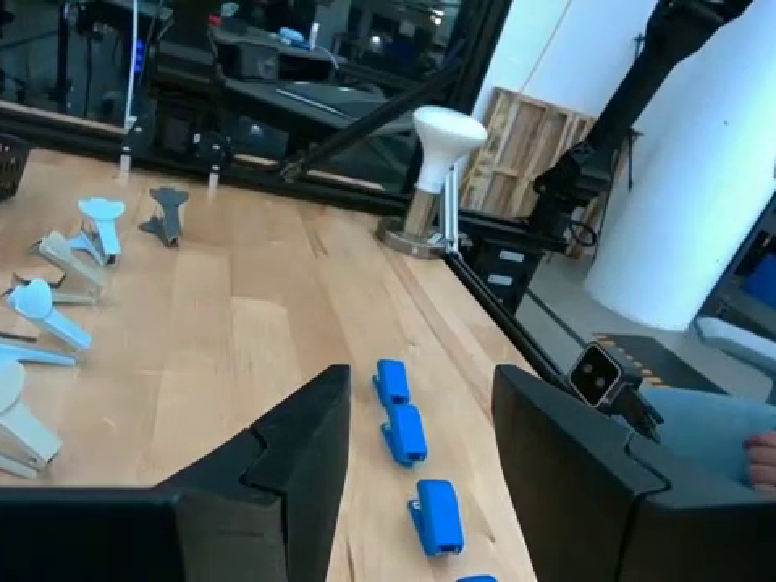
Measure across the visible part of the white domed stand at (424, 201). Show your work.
Real size ≈ 19.0 cm
Endpoints: (407, 254), (455, 111)
Size in pixels = √((455 - 407)² + (254 - 111)²) = 151 px
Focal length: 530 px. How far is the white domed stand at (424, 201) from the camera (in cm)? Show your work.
Depth = focal length · real size / size in pixels = 530 · 19.0 / 151 = 66.7 cm
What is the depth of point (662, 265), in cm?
269.0
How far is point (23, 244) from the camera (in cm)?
43.4
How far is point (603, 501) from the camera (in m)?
0.064
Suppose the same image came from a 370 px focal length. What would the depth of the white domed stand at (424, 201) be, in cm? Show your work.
Depth = focal length · real size / size in pixels = 370 · 19.0 / 151 = 46.6 cm
